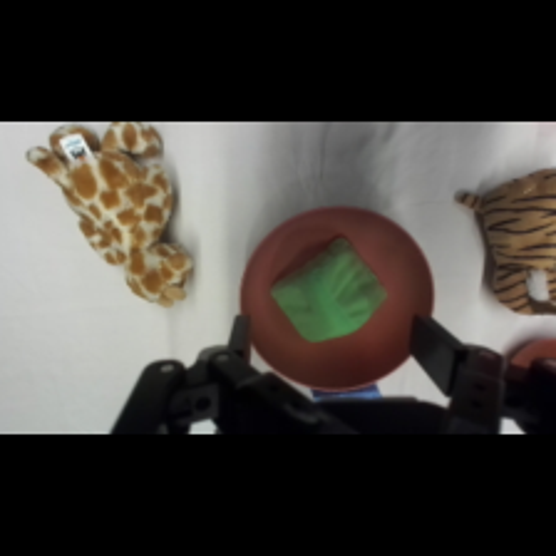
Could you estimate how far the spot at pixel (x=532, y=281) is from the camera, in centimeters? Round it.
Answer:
about 27 cm
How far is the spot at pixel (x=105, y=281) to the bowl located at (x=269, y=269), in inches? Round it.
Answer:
about 7 in
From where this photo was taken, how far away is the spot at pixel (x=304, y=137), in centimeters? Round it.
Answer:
about 30 cm
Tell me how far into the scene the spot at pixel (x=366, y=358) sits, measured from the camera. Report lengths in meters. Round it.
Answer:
about 0.30 m
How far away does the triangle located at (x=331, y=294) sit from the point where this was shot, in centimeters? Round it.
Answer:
about 27 cm
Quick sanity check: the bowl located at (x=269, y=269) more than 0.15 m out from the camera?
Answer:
yes
